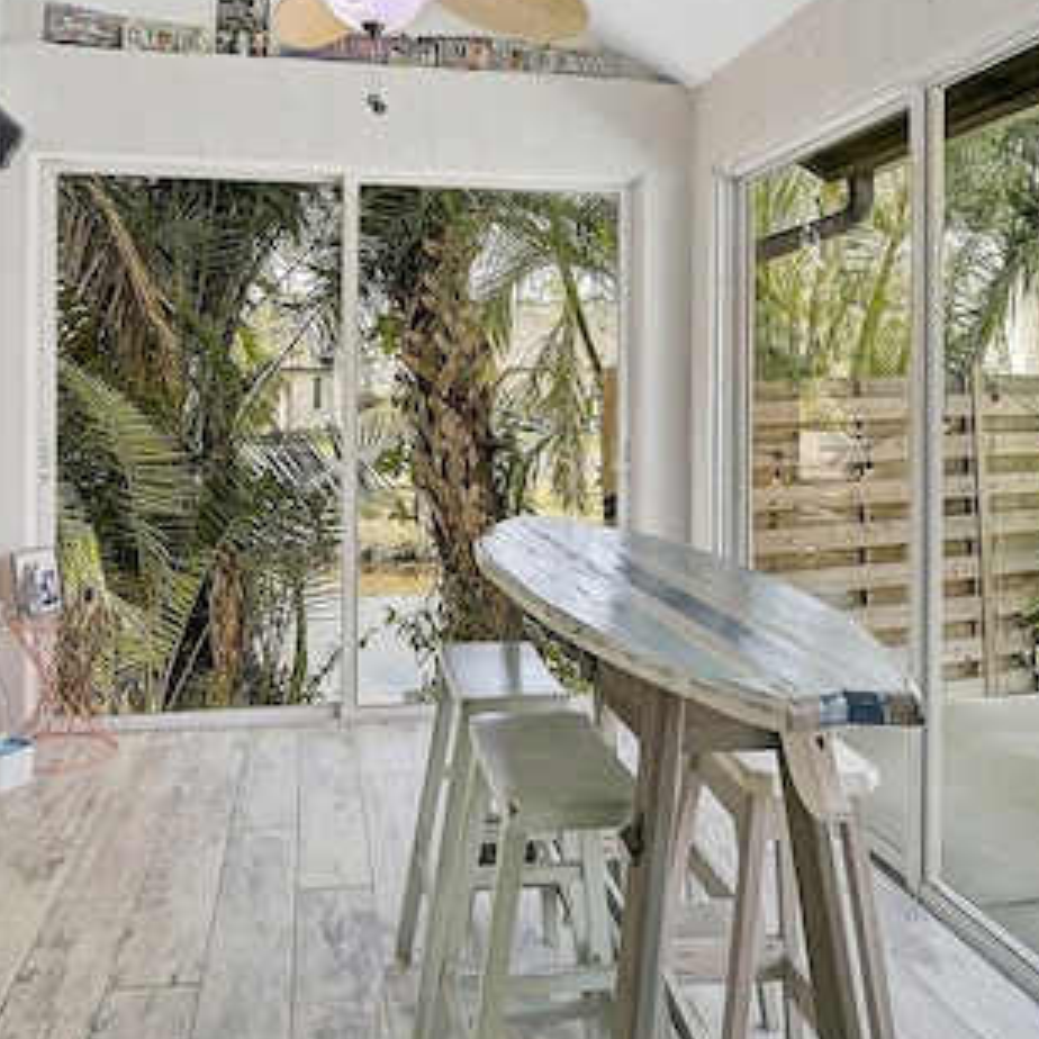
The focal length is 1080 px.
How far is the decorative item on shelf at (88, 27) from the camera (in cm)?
418.0
